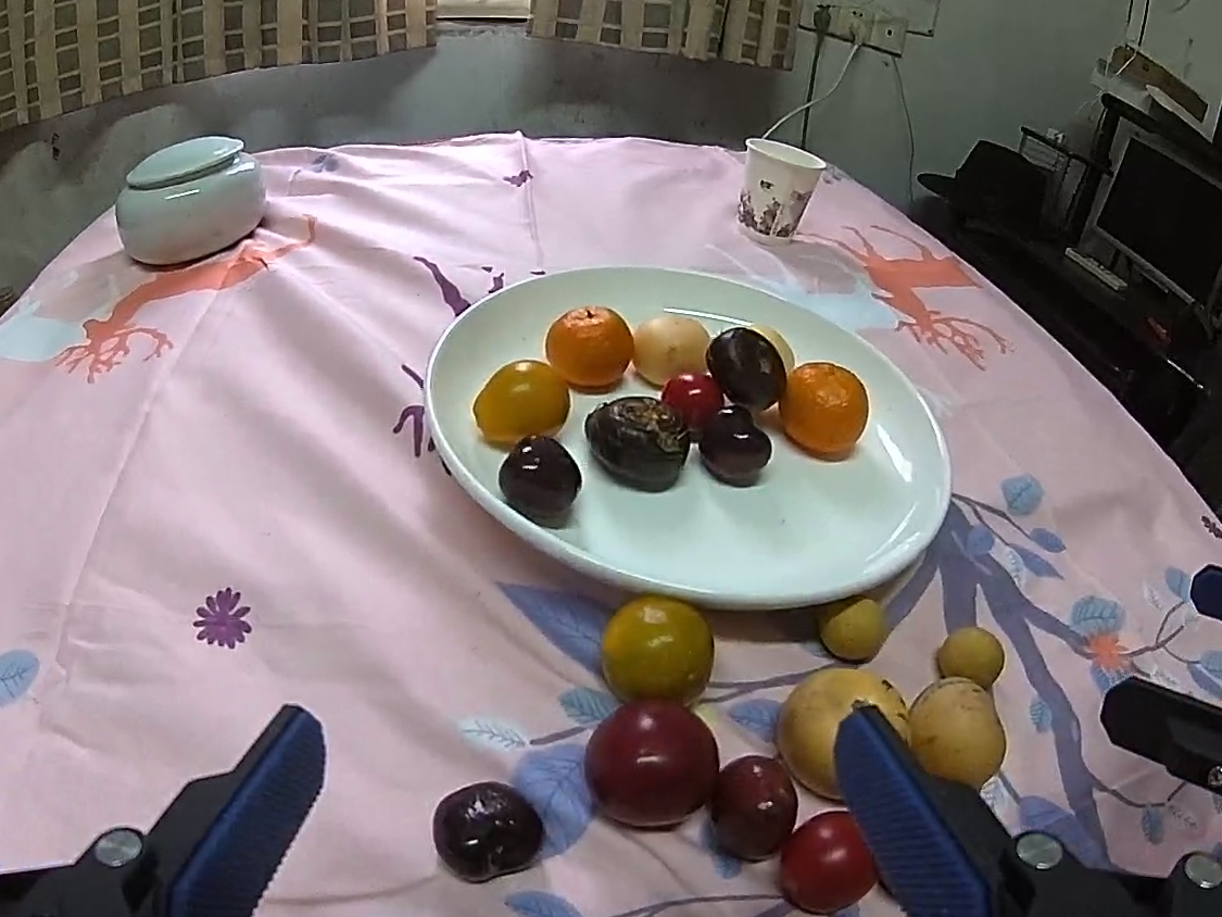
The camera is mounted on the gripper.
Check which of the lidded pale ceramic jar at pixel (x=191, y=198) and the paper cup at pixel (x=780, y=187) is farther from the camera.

paper cup

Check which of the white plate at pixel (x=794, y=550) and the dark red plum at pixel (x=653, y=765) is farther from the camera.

white plate

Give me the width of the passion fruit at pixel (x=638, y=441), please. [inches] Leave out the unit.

1.8

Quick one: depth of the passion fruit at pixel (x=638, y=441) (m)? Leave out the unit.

0.281

